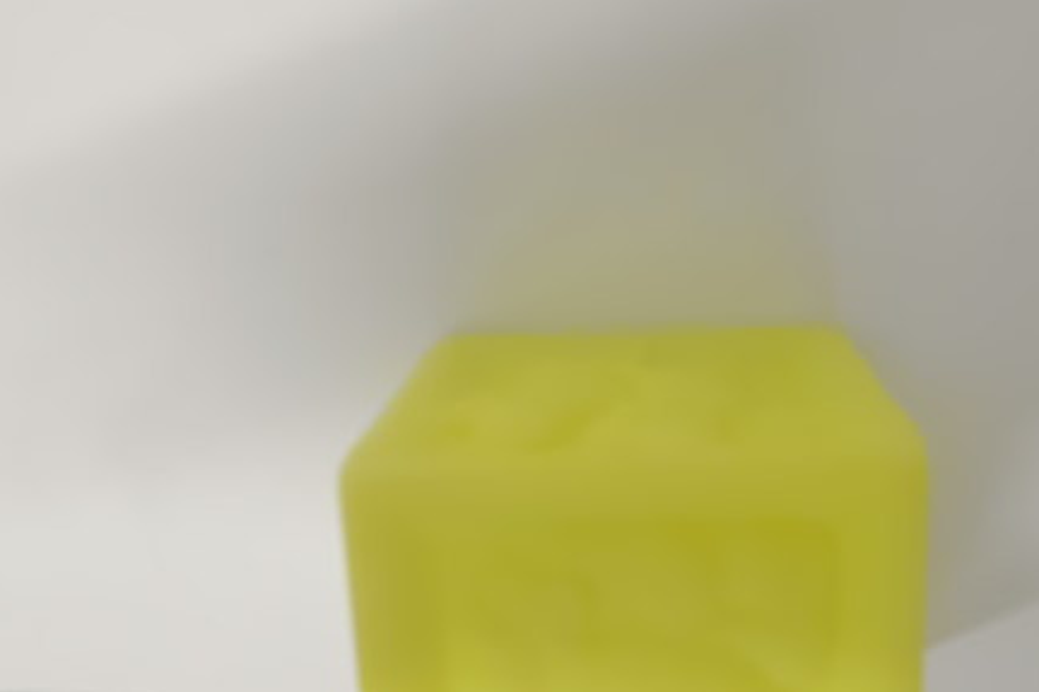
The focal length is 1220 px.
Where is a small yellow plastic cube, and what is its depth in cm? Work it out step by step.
Position in the image: (637, 548)
Edges: (359, 645), (919, 638)
Apparent size = sqrt((919 - 359)**2 + (645 - 638)**2) = 560 px
True size ~ 5.4 cm
Distance = focal length * true size / apparent size = 1220 * 5.4 / 560 = 11.8 cm
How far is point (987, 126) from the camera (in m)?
0.153
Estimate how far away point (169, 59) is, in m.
0.152
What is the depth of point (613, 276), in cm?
15.9
